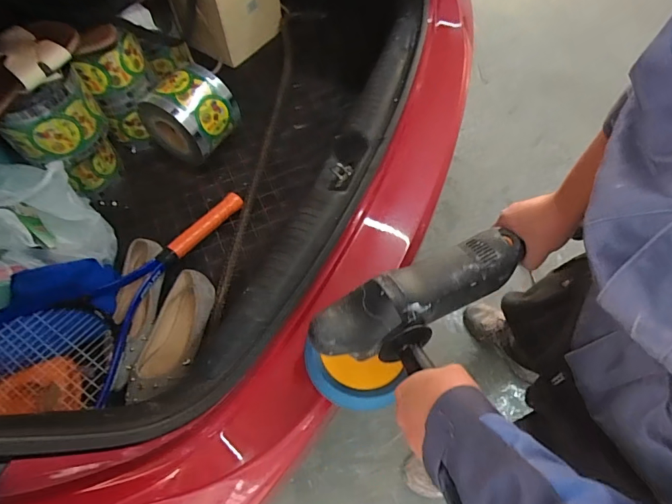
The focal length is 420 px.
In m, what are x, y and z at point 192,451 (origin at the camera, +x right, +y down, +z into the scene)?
(-0.163, 0.227, 0.476)

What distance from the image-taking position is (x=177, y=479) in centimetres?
45.2

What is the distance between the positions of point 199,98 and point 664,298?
0.833 metres

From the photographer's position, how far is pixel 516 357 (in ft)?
3.172

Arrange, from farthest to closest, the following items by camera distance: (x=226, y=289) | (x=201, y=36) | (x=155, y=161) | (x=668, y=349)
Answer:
(x=201, y=36) → (x=155, y=161) → (x=226, y=289) → (x=668, y=349)

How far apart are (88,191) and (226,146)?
0.303 meters

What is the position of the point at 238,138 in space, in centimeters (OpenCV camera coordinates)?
(-22.6, -26.6, 97.8)

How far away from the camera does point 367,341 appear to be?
478 millimetres

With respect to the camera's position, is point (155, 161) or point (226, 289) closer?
point (226, 289)

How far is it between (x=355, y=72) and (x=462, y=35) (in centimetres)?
26.7

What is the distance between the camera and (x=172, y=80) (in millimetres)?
839

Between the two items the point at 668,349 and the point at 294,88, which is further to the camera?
the point at 294,88

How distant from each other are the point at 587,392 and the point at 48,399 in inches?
26.63

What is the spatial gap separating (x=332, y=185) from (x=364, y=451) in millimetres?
699

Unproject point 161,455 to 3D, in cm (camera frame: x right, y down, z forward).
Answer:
(-18.9, 22.2, 45.6)

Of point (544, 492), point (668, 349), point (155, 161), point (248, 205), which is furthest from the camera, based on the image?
point (155, 161)

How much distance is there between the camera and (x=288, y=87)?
0.989 m

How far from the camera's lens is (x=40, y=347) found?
64.6 cm

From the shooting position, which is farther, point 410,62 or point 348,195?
point 410,62

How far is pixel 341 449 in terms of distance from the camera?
1053 mm

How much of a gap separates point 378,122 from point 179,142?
1.377 ft

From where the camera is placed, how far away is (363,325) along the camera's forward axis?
18.80 inches

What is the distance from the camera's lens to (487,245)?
0.526 metres
